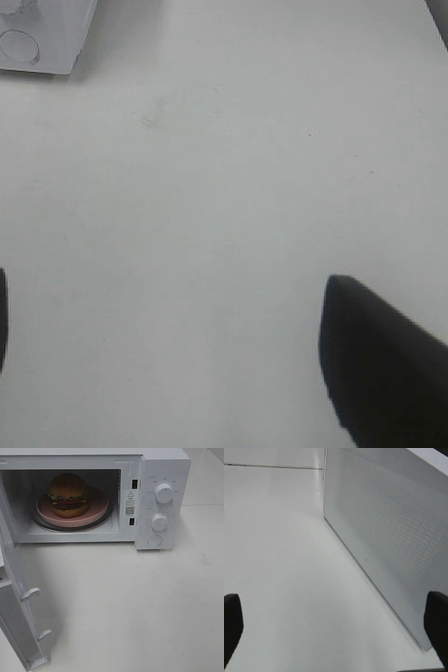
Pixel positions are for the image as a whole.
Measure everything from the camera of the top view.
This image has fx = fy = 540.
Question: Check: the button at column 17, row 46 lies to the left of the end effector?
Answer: Yes.

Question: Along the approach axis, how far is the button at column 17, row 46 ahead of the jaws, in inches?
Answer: About 16.1 inches.

